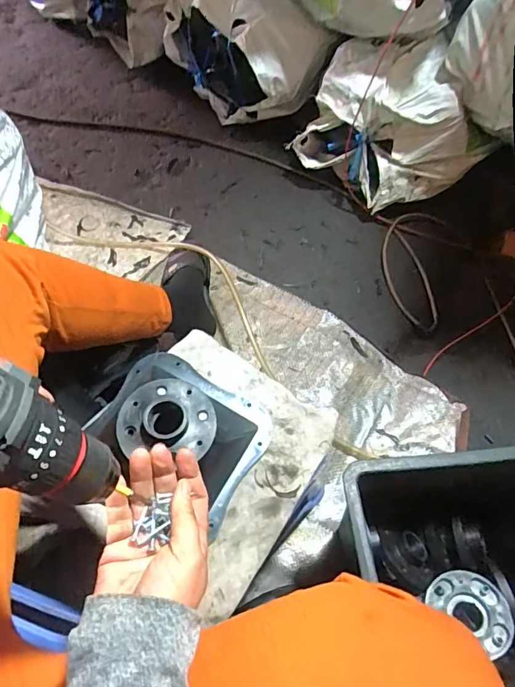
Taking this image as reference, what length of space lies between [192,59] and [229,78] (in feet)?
0.506

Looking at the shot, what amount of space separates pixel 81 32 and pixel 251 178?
80.1 cm

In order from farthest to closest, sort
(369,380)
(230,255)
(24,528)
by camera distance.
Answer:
(230,255)
(369,380)
(24,528)

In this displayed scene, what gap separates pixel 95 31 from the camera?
1380mm

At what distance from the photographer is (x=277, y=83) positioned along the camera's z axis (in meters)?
1.056

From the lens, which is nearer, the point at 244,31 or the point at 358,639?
the point at 358,639

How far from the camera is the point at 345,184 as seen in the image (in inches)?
42.66

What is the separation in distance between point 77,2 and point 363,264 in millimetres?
1187

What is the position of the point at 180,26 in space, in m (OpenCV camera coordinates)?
(-0.195, -0.803, 1.178)

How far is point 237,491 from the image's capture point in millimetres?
510

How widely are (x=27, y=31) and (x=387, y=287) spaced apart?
4.593 feet

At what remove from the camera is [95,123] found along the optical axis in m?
1.254

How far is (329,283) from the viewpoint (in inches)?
39.27

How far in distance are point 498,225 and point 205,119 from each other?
30.47 inches

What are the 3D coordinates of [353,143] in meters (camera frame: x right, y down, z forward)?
(0.207, -0.432, 1.002)

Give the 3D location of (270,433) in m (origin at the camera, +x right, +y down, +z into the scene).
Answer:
(0.015, 0.105, 0.542)

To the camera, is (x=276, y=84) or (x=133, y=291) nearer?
(x=133, y=291)

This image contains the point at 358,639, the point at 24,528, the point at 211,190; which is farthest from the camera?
the point at 211,190

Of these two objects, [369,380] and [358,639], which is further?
[369,380]

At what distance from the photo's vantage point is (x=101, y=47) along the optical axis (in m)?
1.431

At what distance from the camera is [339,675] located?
0.306 metres

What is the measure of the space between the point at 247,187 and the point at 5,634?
0.984m

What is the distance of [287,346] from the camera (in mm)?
892
